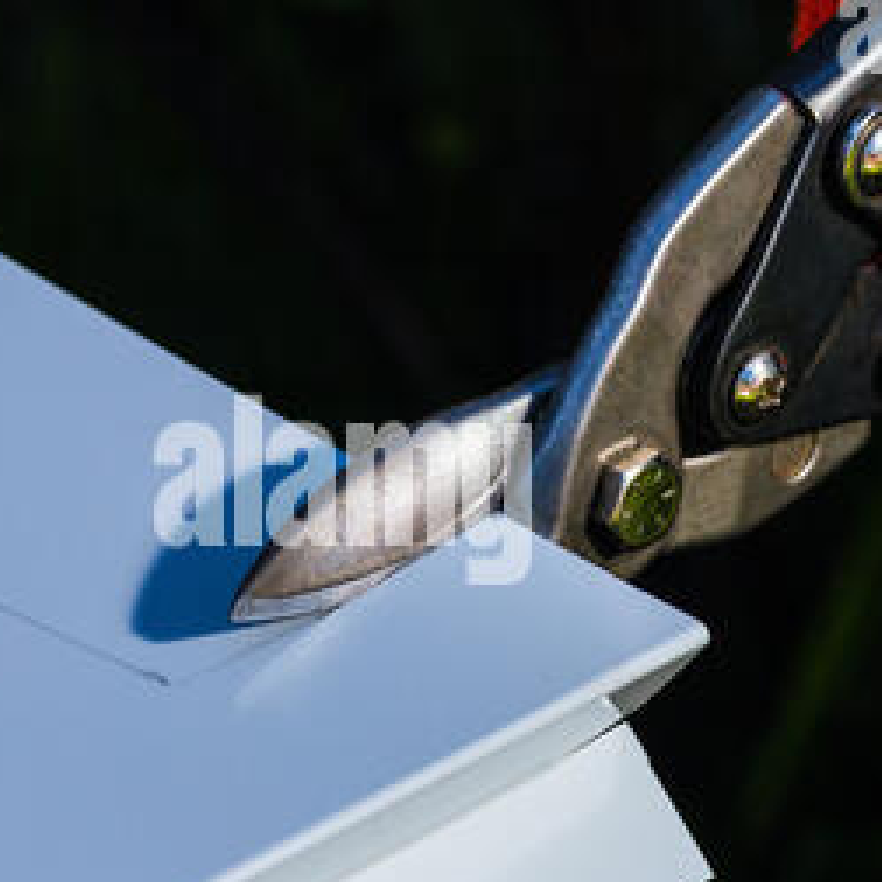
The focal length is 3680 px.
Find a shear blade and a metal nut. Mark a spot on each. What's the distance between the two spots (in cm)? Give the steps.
Shear blade: pixel (393, 509), depth ≈ 40.1 cm
Metal nut: pixel (638, 498), depth ≈ 43.9 cm
Difference in the image plane ≈ 3.0 cm
Depth difference = 43.9 − 40.1 = 3.8 cm
Straight-line distance = √(difference in the image plane² + depth difference²) = √(3.0² + 3.8²) = 4.8 cm
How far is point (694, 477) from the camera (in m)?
0.451
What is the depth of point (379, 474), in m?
0.401
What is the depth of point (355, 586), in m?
0.396
